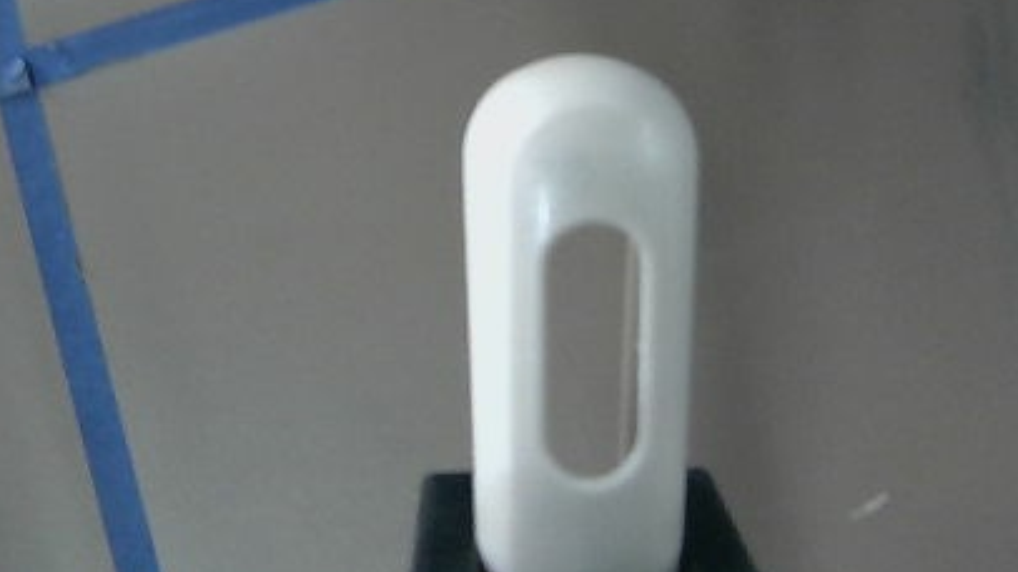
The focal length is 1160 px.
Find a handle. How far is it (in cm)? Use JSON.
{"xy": [580, 141], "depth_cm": 12.6}
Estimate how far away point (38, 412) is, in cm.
27.3
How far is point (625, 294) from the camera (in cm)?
26.9
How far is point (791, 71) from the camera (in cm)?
27.2
